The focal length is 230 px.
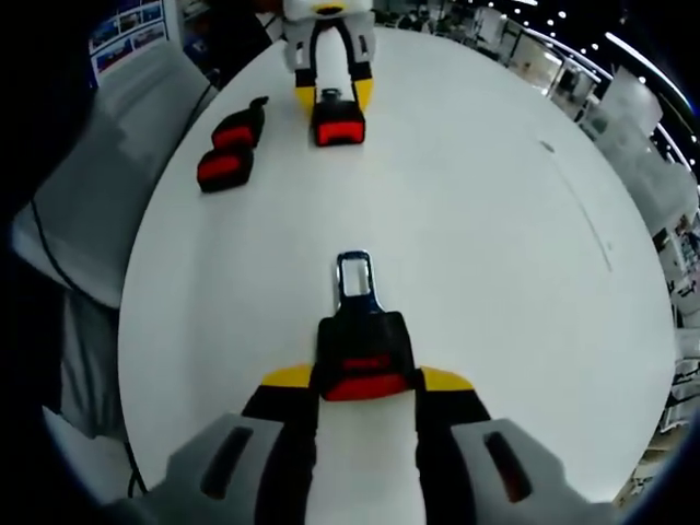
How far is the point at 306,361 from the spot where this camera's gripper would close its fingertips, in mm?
35

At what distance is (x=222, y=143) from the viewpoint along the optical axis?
0.184m

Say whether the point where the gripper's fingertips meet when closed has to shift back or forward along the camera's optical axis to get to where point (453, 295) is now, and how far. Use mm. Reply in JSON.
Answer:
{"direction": "forward", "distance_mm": 26}

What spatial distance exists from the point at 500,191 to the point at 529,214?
1.65 inches

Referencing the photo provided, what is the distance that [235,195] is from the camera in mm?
180

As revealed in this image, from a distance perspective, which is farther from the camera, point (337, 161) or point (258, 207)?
point (337, 161)

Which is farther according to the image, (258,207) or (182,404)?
(258,207)

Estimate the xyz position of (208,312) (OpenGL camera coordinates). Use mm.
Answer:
(-105, -31, -137)

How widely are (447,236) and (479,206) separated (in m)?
0.057

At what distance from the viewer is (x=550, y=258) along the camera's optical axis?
17.2 centimetres

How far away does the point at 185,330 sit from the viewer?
0.129m

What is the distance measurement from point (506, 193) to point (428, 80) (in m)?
0.329

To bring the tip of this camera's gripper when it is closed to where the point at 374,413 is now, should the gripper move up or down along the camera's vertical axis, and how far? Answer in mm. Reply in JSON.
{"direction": "down", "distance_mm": 25}

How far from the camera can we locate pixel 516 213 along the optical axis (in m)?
0.191

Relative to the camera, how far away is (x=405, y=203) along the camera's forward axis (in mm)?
182

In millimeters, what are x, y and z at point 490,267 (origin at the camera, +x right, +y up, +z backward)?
(106, 0, -163)

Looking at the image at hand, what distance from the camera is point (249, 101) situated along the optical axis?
26.8 centimetres

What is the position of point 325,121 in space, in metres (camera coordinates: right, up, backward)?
(-0.030, 0.136, -0.184)

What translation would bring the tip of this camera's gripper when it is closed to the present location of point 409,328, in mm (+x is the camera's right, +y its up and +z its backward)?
(29, 23, -15)

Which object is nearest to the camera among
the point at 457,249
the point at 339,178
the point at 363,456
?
the point at 363,456

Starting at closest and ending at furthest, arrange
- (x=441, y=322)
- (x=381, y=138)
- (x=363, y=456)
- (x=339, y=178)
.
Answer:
(x=363, y=456), (x=441, y=322), (x=339, y=178), (x=381, y=138)

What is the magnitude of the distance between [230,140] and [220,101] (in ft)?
0.748

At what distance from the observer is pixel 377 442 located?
11.0 cm

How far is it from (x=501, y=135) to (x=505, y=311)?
0.287m

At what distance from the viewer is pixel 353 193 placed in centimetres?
18.4

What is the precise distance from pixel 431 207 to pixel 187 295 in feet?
0.684

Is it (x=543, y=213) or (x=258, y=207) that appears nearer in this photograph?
(x=258, y=207)
